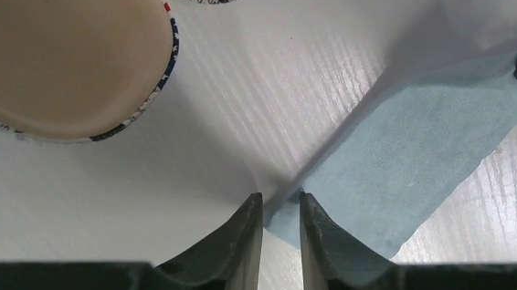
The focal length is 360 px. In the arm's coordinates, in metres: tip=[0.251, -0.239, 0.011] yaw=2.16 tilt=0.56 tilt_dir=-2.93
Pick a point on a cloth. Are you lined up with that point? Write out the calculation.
Cloth: pixel (417, 156)
Where the gripper would land: (273, 195)
Error right in the picture ≈ 0.067 m
Error up in the picture ≈ 0.012 m
Picture right, in the arm's axes = (cos(yaw), sin(yaw)) = (cos(2.16), sin(2.16)) = (-0.556, 0.831)
Picture up, in the arm's axes = (-sin(yaw), cos(yaw)) = (-0.831, -0.556)
Move = error right × picture right + error up × picture up = 0.067 × (-0.556, 0.831) + 0.012 × (-0.831, -0.556) = (-0.047, 0.049) m
Target = tip + move = (0.251, -0.239) + (-0.047, 0.049) = (0.204, -0.190) m
Distance to move = √((-0.047)² + 0.049²) = 0.068 m
Lined up (within 0.02 m)? 0.068 ≥ 0.02, so no
